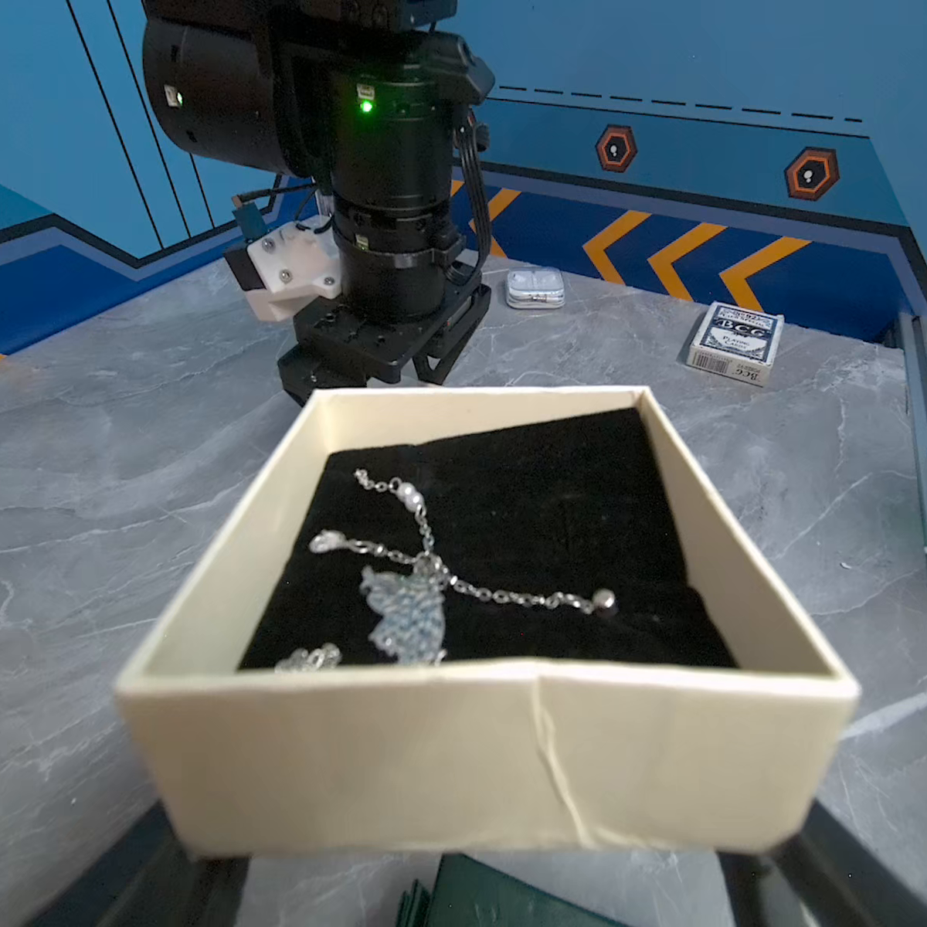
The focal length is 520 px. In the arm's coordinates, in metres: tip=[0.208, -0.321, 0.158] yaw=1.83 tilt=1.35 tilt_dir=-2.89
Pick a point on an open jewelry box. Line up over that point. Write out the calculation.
Open jewelry box: pixel (485, 747)
Spot straight below the gripper: (481, 910)
Offset right in the image ~ -0.001 m
Offset up in the image ~ -0.016 m, ignoring height (the point only appears above the landing spot because of the viewpoint)
Image right, in the arm's axes = (cos(yaw), sin(yaw)) = (cos(1.83), sin(1.83)) = (-0.256, 0.967)
Image up, in the arm's axes = (-sin(yaw), cos(yaw)) = (-0.967, -0.256)
Move = offset right * image right + offset up * image up = -0.001 * (-0.256, 0.967) + (-0.016) * (-0.967, -0.256) = (0.016, 0.003) m
Goal = tip + move = (0.208, -0.321) + (0.016, 0.003) = (0.224, -0.318) m
Length of the move = sqrt(0.016**2 + 0.003**2) = 0.016 m
Lined up already (within 0.02 m)? 0.016 < 0.02, so yes
